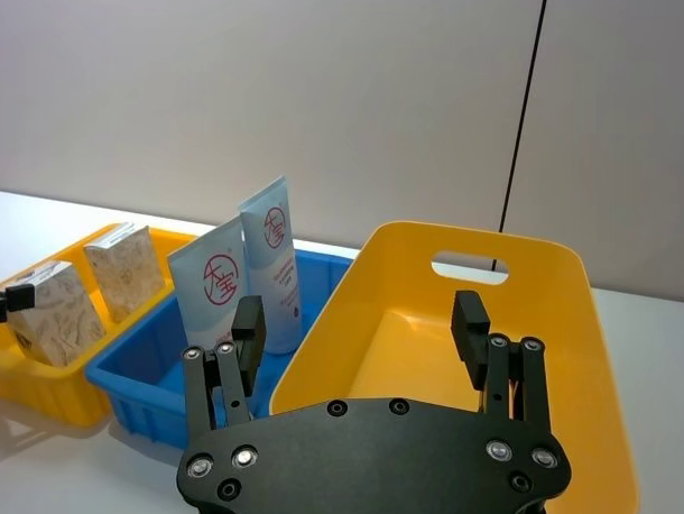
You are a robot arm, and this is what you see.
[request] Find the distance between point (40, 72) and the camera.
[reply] 67.9 cm
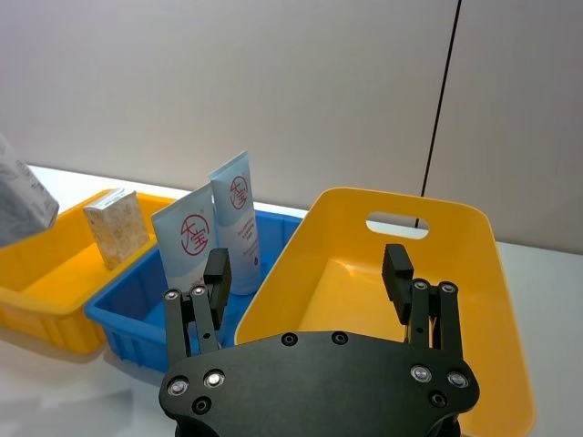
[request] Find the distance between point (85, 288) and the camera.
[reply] 47.6 cm
